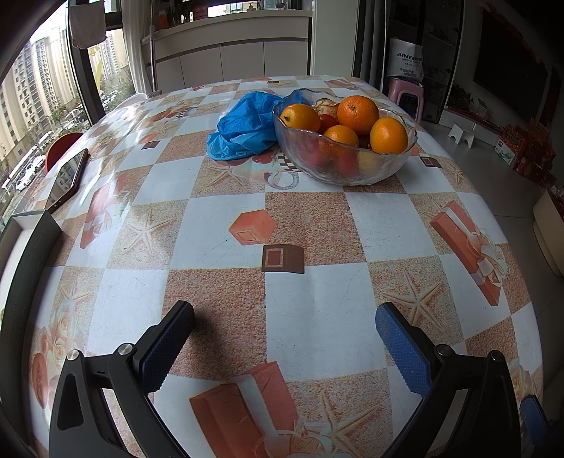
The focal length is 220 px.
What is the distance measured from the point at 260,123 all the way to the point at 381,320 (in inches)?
7.57

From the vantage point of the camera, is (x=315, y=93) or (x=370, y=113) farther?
(x=315, y=93)

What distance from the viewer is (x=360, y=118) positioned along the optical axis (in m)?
0.16

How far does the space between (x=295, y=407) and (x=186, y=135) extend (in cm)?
29.8

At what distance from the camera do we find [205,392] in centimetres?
8.6

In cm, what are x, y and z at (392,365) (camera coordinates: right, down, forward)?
(5.8, 6.8, 9.3)

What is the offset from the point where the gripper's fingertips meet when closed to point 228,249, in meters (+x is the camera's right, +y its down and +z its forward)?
(-0.036, -0.030, 0.007)

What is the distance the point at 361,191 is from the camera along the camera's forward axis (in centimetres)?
17.1

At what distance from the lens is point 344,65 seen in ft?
3.29

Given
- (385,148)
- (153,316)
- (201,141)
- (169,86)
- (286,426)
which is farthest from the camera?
(169,86)

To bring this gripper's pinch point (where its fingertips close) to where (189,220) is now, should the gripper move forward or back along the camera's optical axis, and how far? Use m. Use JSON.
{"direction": "forward", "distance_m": 0.022}

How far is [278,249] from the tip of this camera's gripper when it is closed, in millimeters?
30

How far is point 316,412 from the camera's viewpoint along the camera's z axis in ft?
0.27

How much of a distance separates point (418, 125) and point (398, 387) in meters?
0.35

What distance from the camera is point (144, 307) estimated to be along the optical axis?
0.364 feet

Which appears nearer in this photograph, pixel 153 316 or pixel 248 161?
pixel 153 316

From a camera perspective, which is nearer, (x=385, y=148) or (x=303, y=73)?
(x=385, y=148)

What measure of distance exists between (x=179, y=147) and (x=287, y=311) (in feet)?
0.72

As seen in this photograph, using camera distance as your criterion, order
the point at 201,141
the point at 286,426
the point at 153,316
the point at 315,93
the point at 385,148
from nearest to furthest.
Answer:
the point at 286,426 → the point at 153,316 → the point at 385,148 → the point at 315,93 → the point at 201,141

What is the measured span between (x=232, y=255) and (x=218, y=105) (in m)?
0.30

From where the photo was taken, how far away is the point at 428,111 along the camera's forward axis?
1.48m

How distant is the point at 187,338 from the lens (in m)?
0.10

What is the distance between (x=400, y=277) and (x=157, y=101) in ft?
1.91

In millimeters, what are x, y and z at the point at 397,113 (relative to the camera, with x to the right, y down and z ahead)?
(185, -209, 276)

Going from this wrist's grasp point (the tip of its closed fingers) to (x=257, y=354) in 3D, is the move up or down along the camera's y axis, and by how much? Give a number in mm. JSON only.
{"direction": "down", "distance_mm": 23}

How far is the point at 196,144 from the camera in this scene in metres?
0.22

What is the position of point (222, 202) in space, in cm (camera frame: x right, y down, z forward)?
(-4.8, -3.0, 16.2)
